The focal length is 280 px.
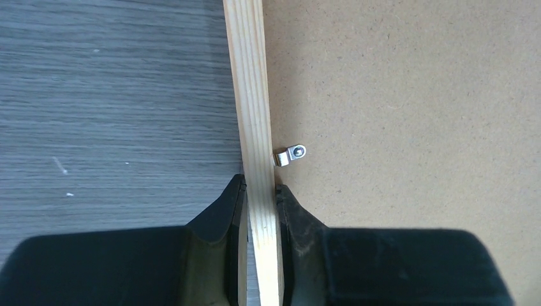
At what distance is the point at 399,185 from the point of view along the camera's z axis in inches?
6.73

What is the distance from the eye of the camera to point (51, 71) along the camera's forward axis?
11.9 cm

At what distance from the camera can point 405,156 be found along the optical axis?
0.162m

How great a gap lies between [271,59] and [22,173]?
0.138 meters

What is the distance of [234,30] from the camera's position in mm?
112

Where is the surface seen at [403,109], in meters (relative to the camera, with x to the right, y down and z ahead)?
(0.072, -0.024, 0.148)

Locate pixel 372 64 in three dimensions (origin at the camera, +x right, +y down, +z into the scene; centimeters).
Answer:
(5.0, -4.4, 13.5)

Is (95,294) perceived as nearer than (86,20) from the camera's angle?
Yes

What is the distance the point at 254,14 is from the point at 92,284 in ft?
0.350

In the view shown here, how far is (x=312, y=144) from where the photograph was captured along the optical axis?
0.149 metres

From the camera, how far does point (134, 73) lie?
12.5cm

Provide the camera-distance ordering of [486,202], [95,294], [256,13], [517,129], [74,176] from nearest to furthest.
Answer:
[95,294]
[256,13]
[74,176]
[517,129]
[486,202]

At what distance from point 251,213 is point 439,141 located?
11.7 centimetres

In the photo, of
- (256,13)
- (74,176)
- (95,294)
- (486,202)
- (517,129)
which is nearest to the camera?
(95,294)

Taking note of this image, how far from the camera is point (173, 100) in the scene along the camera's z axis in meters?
0.132

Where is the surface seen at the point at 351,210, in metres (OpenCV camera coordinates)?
(0.051, 0.036, 0.174)

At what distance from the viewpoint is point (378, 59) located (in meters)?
0.134

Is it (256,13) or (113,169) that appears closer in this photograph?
(256,13)

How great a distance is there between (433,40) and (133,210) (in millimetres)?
183

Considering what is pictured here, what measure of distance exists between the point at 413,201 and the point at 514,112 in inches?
3.01

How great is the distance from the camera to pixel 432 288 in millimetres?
31

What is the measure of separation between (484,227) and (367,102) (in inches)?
5.60
